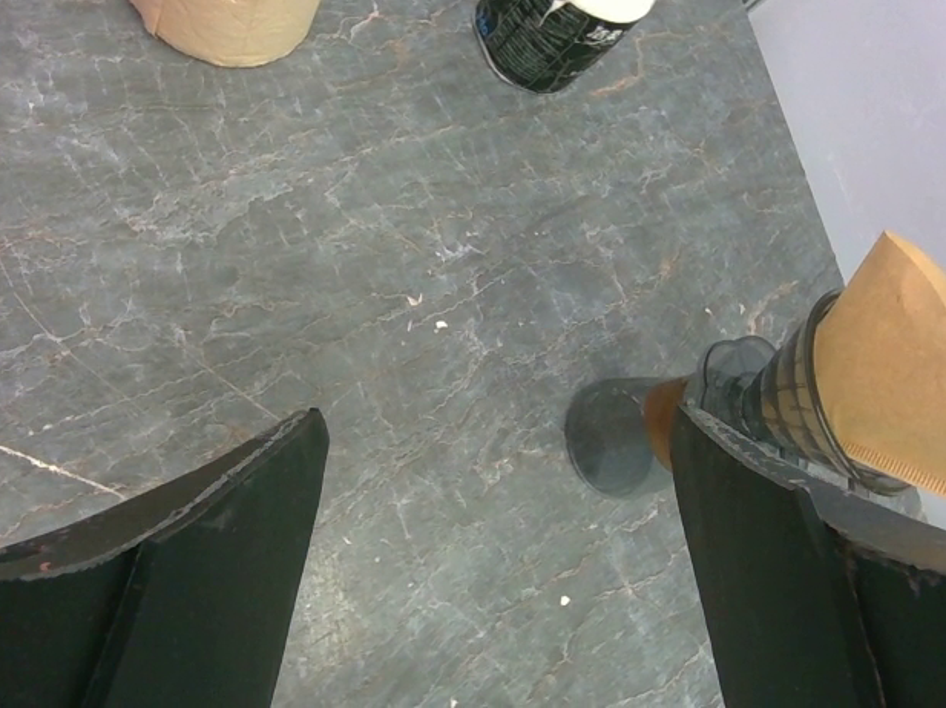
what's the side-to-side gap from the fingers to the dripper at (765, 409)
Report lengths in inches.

right: 5.5 inches

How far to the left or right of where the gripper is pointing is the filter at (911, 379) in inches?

right: 7.1 inches

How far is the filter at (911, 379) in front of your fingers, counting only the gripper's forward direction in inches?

~3.6 inches

